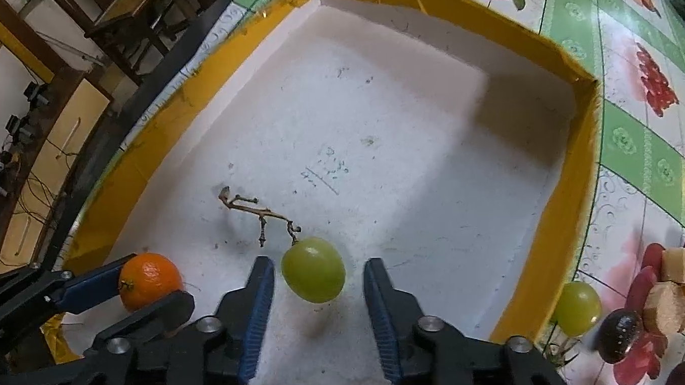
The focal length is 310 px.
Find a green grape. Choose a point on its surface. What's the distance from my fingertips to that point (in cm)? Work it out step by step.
Where the fingertips would meet: at (318, 271), depth ≈ 12.9 cm
Green grape: at (312, 265), depth ≈ 11.0 cm
Forward = object depth - fingertip depth = 11.0 - 12.9 = -1.9 cm
Right of the fingertips ≈ -0.2 cm
Down from the fingertips ≈ -0.8 cm
Total distance = √(forward² + right² + down²) = √((-1.9)² + (-0.2)² + (-0.8)²) = 2.1 cm
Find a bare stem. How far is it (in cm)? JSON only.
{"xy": [233, 204], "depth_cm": 16.0}
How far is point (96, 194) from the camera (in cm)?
13.4
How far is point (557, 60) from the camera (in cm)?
11.0
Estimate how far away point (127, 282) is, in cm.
12.4
